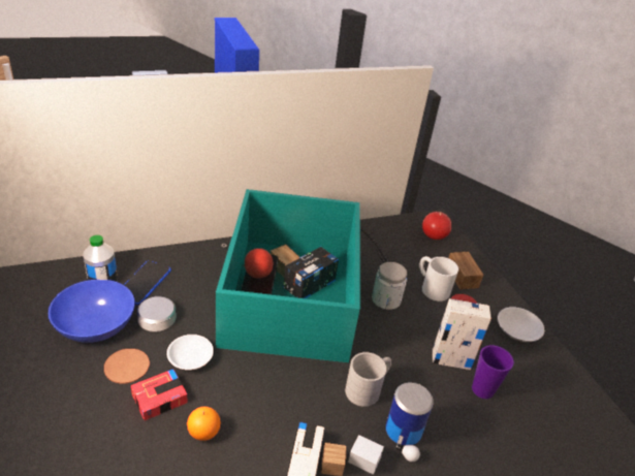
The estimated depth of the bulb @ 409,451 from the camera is 3.6 ft.
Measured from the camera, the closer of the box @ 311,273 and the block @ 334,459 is the block.
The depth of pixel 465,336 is 4.1 ft.
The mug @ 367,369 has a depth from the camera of 4.1 ft.
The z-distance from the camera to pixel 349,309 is 3.9 ft.
